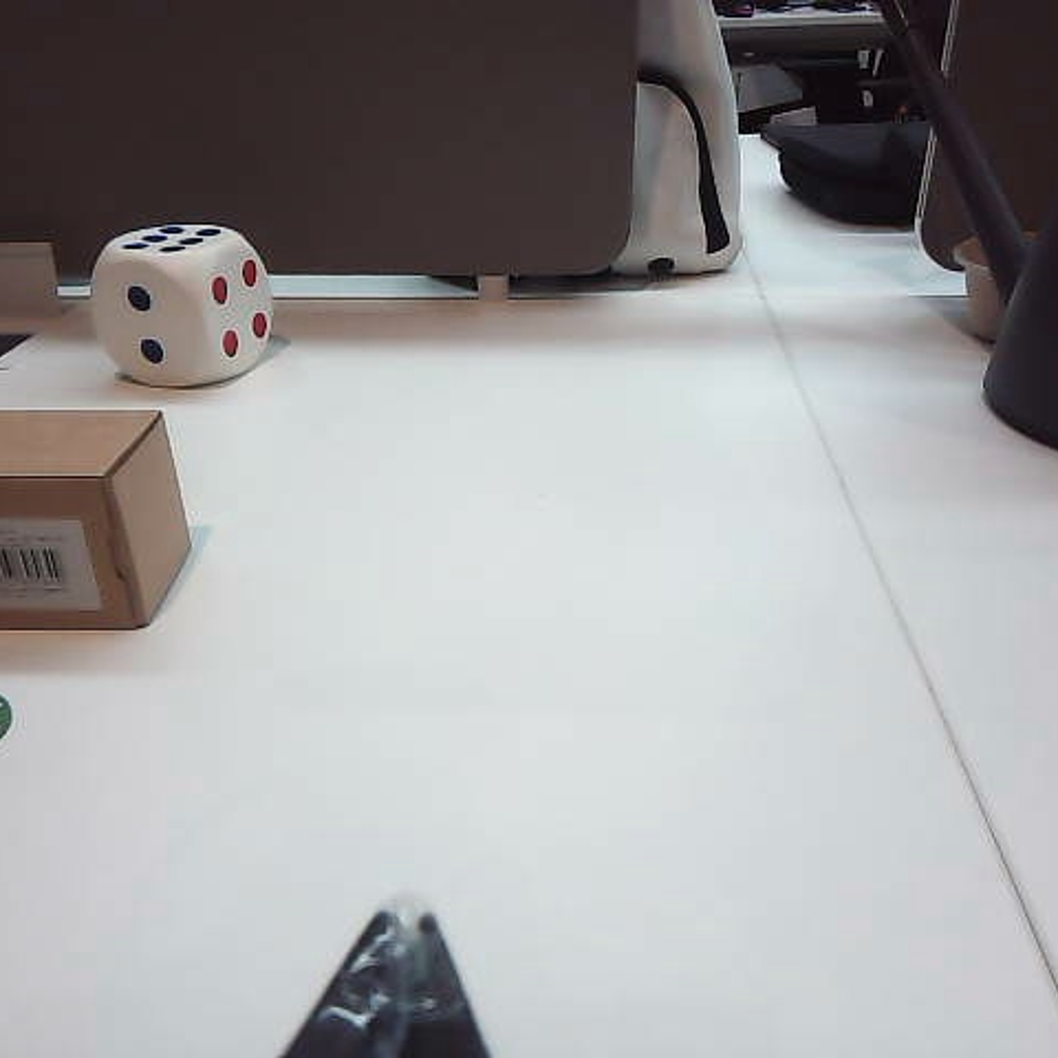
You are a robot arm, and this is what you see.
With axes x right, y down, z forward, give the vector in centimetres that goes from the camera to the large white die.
(-18.3, -13.0, 58.7)
